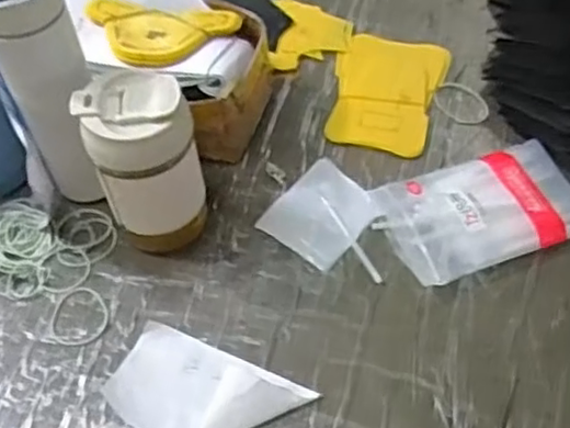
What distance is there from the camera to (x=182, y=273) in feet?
2.07

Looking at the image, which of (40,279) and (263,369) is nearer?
(263,369)

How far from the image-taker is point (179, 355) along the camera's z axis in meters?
0.58

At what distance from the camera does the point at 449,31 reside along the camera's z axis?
2.569 ft

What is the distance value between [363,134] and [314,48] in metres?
0.13

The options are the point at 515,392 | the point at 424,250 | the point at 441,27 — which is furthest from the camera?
the point at 441,27

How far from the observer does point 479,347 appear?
0.57 meters

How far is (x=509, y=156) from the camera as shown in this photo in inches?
26.30

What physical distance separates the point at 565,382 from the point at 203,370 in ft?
0.93

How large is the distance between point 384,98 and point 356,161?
0.281 ft

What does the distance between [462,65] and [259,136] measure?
0.23m

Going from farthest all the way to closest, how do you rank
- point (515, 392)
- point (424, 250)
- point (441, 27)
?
point (441, 27) → point (424, 250) → point (515, 392)

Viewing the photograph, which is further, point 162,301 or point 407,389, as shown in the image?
point 162,301

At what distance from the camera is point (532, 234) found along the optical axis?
614 millimetres

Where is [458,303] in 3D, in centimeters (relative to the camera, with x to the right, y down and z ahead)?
(14.5, 7.4, 59.7)

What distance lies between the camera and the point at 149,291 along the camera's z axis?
0.62m

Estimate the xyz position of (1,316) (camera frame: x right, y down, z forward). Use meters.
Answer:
(-0.235, 0.085, 0.615)

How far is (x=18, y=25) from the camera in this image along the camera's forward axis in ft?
1.74

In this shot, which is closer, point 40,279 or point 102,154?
point 102,154

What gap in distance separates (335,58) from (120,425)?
0.43 meters

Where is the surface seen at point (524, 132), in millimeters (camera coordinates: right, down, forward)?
(234, -80, 698)

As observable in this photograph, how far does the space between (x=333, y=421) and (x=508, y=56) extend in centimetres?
41.7

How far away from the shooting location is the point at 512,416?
0.54 meters
